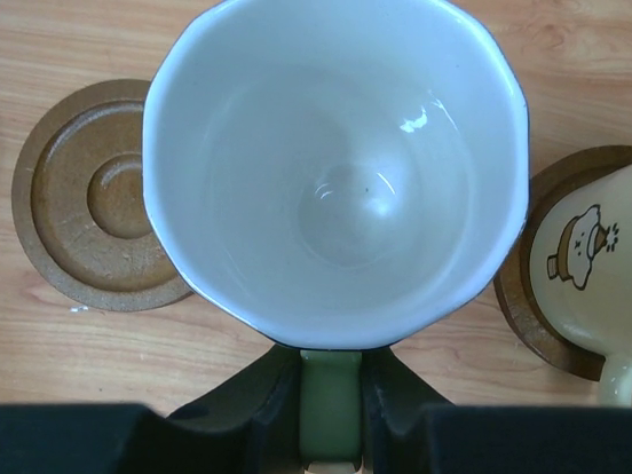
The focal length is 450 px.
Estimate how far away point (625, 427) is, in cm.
3.3
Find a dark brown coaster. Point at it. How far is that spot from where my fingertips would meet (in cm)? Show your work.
Where the fingertips would meet: pixel (335, 330), depth ≈ 14.9 cm
Dark brown coaster: pixel (81, 226), depth ≈ 20.9 cm
Ahead = object depth − fingertip depth = 20.9 − 14.9 = 6.0 cm
Right of the fingertips ≈ -12.3 cm
Down from the fingertips ≈ -4.1 cm
Total distance = √(ahead² + right² + down²) = √(6.0² + (-12.3)² + (-4.1)²) = 14.3 cm
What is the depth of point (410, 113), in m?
0.11
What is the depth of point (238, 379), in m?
0.09
